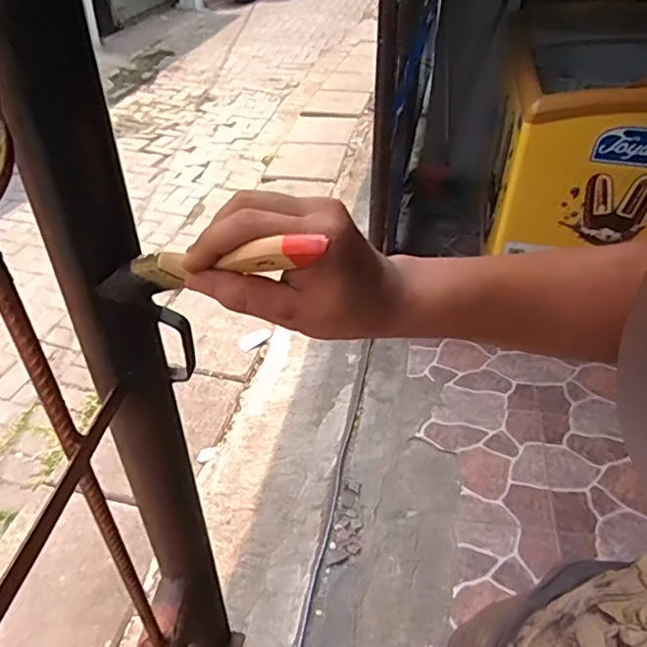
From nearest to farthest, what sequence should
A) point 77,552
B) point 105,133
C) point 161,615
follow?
point 105,133 → point 161,615 → point 77,552

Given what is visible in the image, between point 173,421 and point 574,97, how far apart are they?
150.1cm

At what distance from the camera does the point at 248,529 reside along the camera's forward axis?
1.583 metres

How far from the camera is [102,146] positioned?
33.5 centimetres

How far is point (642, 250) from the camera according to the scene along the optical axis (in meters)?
0.360

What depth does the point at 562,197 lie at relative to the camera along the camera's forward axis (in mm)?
1705

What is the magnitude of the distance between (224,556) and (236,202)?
1.430m

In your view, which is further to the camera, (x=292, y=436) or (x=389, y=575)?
(x=292, y=436)

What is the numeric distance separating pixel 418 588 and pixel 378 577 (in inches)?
3.70

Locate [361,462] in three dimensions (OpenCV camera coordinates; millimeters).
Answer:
(109, 400, 1649)

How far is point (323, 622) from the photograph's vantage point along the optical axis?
1302 millimetres

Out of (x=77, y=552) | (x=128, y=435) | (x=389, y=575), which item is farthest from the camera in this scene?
(x=77, y=552)

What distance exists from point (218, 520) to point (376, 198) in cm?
114.2

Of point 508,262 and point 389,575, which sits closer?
point 508,262

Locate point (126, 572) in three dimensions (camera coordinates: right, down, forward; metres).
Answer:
(-0.159, 0.201, 0.462)

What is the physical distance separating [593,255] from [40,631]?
1701mm

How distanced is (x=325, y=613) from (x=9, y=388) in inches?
60.27

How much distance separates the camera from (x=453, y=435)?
1684 millimetres

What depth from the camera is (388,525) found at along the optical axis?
4.811ft

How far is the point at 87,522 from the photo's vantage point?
163.4 centimetres

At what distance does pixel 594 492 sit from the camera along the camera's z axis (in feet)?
4.988

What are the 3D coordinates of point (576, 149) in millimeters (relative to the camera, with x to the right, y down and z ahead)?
(716, -492, 1616)

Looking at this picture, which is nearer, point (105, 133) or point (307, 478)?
point (105, 133)
